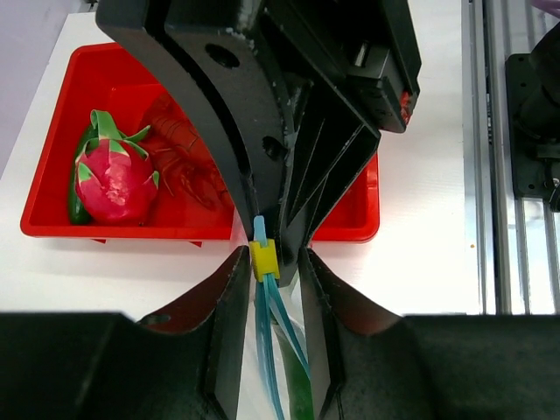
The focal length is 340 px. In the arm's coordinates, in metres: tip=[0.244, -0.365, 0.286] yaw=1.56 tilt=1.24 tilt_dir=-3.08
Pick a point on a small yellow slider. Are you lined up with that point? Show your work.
Small yellow slider: pixel (264, 260)
Spot straight below the gripper: (276, 257)
Error right in the image ≈ 0.000 m
Error up in the image ≈ -0.006 m
Image right, in the arm's axes = (cos(yaw), sin(yaw)) = (cos(1.56), sin(1.56)) = (0.011, 1.000)
Image up, in the arm's axes = (-sin(yaw), cos(yaw)) = (-1.000, 0.011)
Move = error right × image right + error up × image up = 0.000 × (0.011, 1.000) + (-0.006) × (-1.000, 0.011) = (0.006, 0.000) m
Target = tip + move = (0.244, -0.365) + (0.006, 0.000) = (0.250, -0.365) m
Length of the move = √(0.006² + 0.000²) = 0.006 m
Lined up (within 0.02 m)? 0.006 < 0.02, so yes
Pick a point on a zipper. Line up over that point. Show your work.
Zipper: pixel (261, 231)
Spot straight below the gripper: (276, 257)
Error right in the image ≈ -0.001 m
Error up in the image ≈ 0.004 m
Image right, in the arm's axes = (cos(yaw), sin(yaw)) = (cos(1.56), sin(1.56)) = (0.011, 1.000)
Image up, in the arm's axes = (-sin(yaw), cos(yaw)) = (-1.000, 0.011)
Move = error right × image right + error up × image up = -0.001 × (0.011, 1.000) + 0.004 × (-1.000, 0.011) = (-0.004, -0.001) m
Target = tip + move = (0.244, -0.365) + (-0.004, -0.001) = (0.240, -0.366) m
Length of the move = √((-0.004)² + (-0.001)²) = 0.004 m
Lined up already (within 0.02 m)? 0.004 < 0.02, so yes
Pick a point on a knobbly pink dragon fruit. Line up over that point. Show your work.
Knobbly pink dragon fruit: pixel (114, 179)
Spot straight below the gripper: (276, 257)
Error right in the image ≈ -0.236 m
Error up in the image ≈ 0.143 m
Image right, in the arm's axes = (cos(yaw), sin(yaw)) = (cos(1.56), sin(1.56)) = (0.011, 1.000)
Image up, in the arm's axes = (-sin(yaw), cos(yaw)) = (-1.000, 0.011)
Move = error right × image right + error up × image up = -0.236 × (0.011, 1.000) + 0.143 × (-1.000, 0.011) = (-0.146, -0.234) m
Target = tip + move = (0.244, -0.365) + (-0.146, -0.234) = (0.098, -0.599) m
Length of the move = √((-0.146)² + (-0.234)²) = 0.276 m
Lined up already (within 0.02 m)? 0.276 ≥ 0.02, so no
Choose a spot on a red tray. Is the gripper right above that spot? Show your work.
Red tray: pixel (52, 219)
Spot straight below the gripper: (276, 257)
Error right in the image ≈ -0.348 m
Error up in the image ≈ 0.113 m
Image right, in the arm's axes = (cos(yaw), sin(yaw)) = (cos(1.56), sin(1.56)) = (0.011, 1.000)
Image up, in the arm's axes = (-sin(yaw), cos(yaw)) = (-1.000, 0.011)
Move = error right × image right + error up × image up = -0.348 × (0.011, 1.000) + 0.113 × (-1.000, 0.011) = (-0.117, -0.347) m
Target = tip + move = (0.244, -0.365) + (-0.117, -0.347) = (0.127, -0.712) m
Length of the move = √((-0.117)² + (-0.347)²) = 0.366 m
Lined up (within 0.02 m)? 0.366 ≥ 0.02, so no
